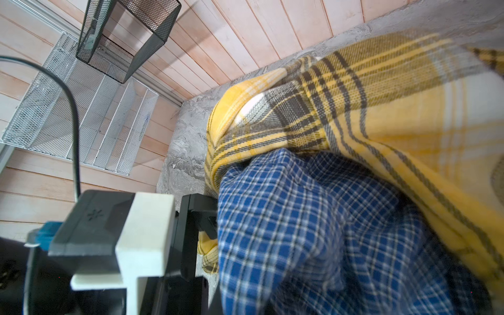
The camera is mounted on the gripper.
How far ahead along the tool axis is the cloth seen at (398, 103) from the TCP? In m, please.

Around 0.028 metres to go.

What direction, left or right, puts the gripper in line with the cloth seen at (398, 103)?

Pretty sure it's right.

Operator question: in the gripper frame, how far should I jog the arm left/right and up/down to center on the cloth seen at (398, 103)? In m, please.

It's 0.081 metres right and 0.069 metres up.

